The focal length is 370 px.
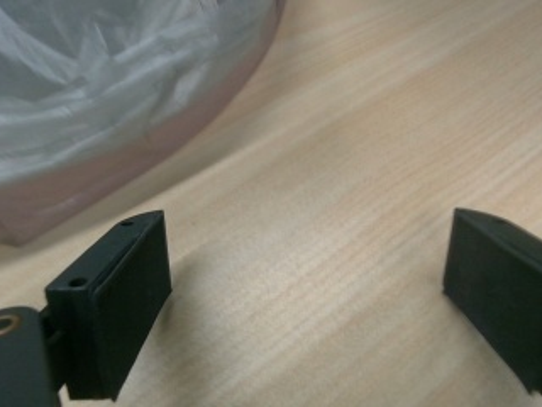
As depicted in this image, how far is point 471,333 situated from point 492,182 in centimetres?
5.2

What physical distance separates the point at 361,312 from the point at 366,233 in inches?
0.97

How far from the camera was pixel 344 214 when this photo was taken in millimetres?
117

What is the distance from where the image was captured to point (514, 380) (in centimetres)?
9.1

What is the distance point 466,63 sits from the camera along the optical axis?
14.9 cm

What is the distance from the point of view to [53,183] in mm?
110

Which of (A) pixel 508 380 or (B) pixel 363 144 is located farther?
(B) pixel 363 144

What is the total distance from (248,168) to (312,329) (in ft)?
0.188

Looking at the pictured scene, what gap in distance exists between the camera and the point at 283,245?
11.2cm

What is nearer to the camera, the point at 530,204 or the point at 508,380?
the point at 508,380

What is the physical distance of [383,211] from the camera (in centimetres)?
11.7

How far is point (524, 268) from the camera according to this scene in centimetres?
6.5

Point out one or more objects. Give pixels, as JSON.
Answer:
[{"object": "plastic bag", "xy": [46, 111]}]

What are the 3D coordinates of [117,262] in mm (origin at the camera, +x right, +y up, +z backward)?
(-29, -11, -69)

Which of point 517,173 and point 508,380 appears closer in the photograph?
point 508,380

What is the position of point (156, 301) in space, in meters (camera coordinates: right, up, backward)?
(-0.026, -0.022, -0.084)

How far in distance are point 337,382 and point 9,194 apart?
10.3 cm

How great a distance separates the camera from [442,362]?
94 mm
